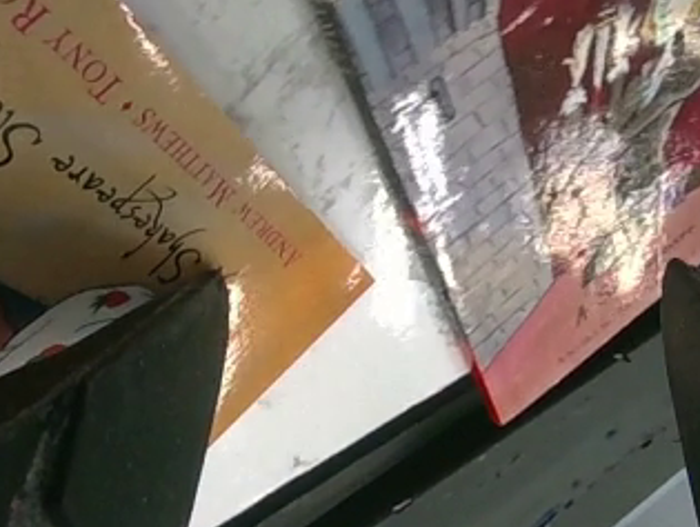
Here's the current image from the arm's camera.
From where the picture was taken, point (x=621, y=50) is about 18 cm away.
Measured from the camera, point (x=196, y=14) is 13 cm away.
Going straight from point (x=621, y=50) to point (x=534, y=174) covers 3 cm.
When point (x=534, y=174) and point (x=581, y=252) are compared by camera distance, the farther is point (x=581, y=252).
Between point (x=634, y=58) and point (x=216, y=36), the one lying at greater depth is point (x=634, y=58).
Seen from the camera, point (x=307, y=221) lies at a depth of 15 cm.
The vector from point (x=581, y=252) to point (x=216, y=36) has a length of 12 cm.
